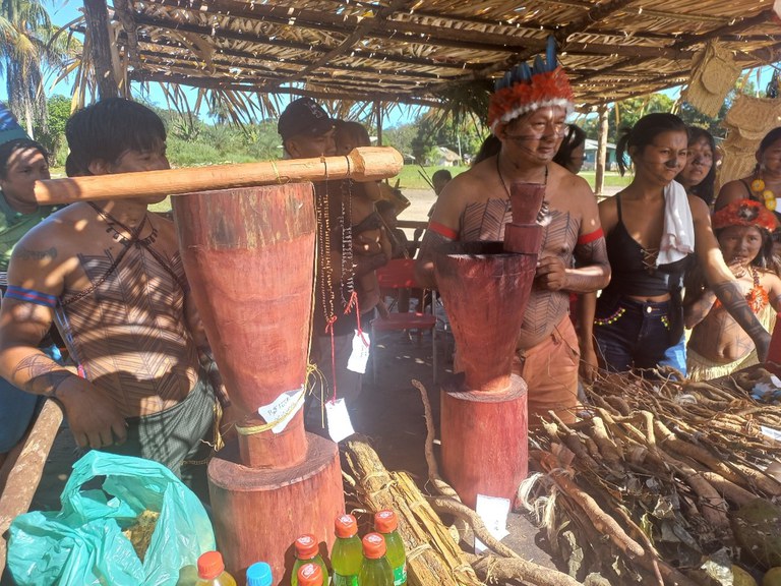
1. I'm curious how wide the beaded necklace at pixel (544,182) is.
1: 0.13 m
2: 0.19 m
1
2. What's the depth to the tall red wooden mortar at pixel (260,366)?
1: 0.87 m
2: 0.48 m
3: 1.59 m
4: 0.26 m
1
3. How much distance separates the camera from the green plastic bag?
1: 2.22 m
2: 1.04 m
2
